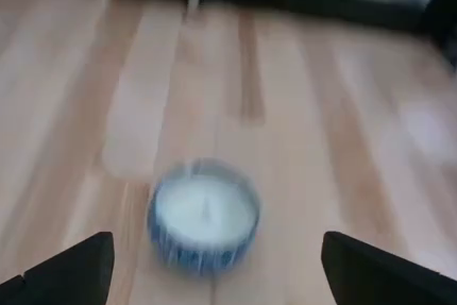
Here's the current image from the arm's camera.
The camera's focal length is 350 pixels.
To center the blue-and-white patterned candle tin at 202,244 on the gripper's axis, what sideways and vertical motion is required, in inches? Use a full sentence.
The alignment correction needed for the blue-and-white patterned candle tin at 202,244 in the end effector's frame is 0.1 in to the left and 1.6 in down.

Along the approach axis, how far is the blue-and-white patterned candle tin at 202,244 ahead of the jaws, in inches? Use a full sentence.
In the pointing direction, the distance still to close between the jaws and the blue-and-white patterned candle tin at 202,244 is 3.0 in.

